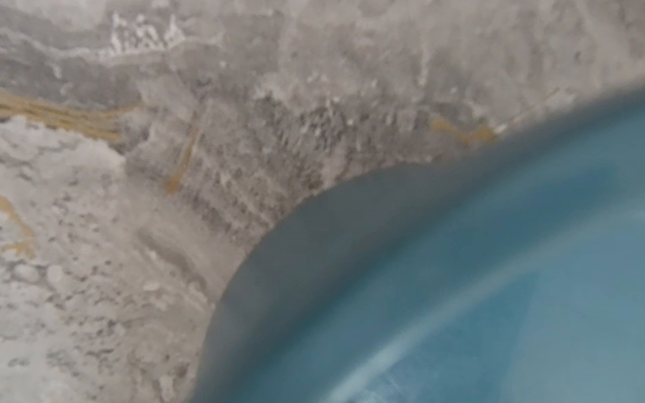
### Find the distance between the spot at pixel column 308, row 151 and the camera. Use centimetres. Leave out the unit.
8.8

### Depth estimate for the spot at pixel column 243, row 92, please. Use centimetres. Leave out the unit.
8.4

### Tell me if the spot at pixel column 147, row 187 is beyond 5 cm from the camera. Write 1 for yes and 0 for no.
1

### Less than 6 cm between the lens and the spot at pixel column 576, row 12? Write 1 for yes and 0 for no.
0

### Depth reading at the spot at pixel column 234, row 160 (centimetres)? Leave out the unit.
8.5

